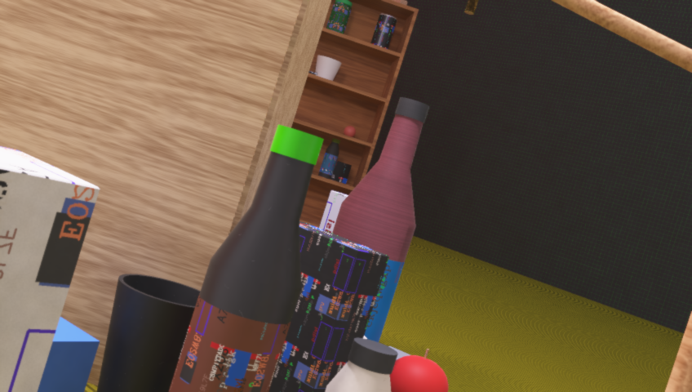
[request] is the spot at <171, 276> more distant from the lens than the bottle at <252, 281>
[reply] Yes.
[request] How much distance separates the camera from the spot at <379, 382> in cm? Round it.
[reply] ~49 centimeters.
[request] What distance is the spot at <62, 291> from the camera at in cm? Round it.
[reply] ~40 centimeters.
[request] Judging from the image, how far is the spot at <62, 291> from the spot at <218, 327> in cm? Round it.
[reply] ~10 centimeters.
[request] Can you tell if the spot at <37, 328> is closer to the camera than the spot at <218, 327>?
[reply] Yes.
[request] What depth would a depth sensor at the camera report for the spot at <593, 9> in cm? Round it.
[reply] ~42 centimeters.
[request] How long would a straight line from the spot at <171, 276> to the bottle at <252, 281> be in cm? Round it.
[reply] ~16 centimeters.
